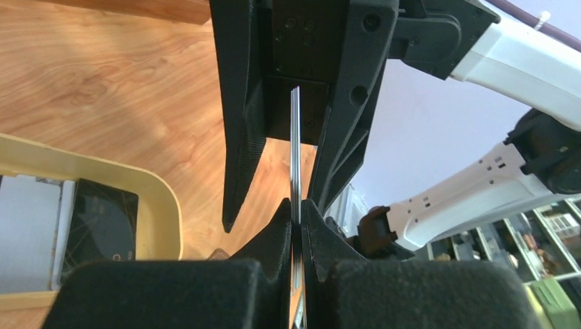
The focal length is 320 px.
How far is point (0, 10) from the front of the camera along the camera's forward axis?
287 mm

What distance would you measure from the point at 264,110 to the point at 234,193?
58 mm

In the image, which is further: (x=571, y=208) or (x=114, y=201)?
(x=571, y=208)

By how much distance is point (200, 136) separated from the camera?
432 millimetres

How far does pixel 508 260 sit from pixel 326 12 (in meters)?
4.571

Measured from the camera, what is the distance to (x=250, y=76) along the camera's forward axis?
15.9 centimetres

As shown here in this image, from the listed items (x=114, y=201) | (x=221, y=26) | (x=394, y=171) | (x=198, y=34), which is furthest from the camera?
(x=394, y=171)

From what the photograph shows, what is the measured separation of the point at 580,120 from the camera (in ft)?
0.948

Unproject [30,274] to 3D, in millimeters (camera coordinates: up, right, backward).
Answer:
(-73, -174, -217)

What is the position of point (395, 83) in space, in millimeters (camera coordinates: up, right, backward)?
(178, 230, -693)

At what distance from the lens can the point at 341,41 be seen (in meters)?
0.157

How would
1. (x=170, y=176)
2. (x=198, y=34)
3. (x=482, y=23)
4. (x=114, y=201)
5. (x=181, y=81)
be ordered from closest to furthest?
(x=482, y=23)
(x=114, y=201)
(x=170, y=176)
(x=181, y=81)
(x=198, y=34)

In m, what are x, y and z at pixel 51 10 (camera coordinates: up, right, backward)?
(0.156, -0.242, -0.328)

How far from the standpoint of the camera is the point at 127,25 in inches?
16.11

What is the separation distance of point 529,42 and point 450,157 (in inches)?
21.33

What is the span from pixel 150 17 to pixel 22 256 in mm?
354

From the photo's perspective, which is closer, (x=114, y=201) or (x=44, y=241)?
(x=44, y=241)

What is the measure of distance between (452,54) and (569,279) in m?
4.424

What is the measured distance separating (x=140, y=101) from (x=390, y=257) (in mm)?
399

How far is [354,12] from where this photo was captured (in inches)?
5.45

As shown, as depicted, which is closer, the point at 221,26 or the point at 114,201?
the point at 221,26

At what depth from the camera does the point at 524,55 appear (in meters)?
0.246

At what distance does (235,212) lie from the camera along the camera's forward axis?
16.6 cm
